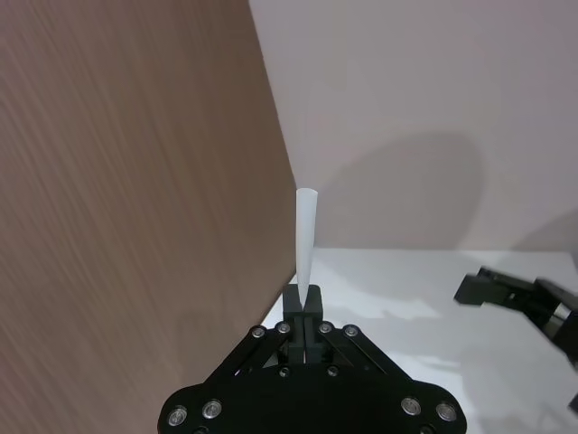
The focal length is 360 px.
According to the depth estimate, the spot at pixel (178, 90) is 0.487 meters from the camera.
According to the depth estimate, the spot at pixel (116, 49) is 0.401 meters from the camera.
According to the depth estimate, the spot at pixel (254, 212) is 0.651 meters from the camera.
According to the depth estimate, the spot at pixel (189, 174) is 0.505 meters from the camera.
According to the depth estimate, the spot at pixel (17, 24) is 0.315 meters from the camera.
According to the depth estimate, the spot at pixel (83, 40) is 0.368 meters from the camera.
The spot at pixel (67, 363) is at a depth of 0.350 meters.
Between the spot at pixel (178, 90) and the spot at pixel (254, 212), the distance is 0.249 meters.
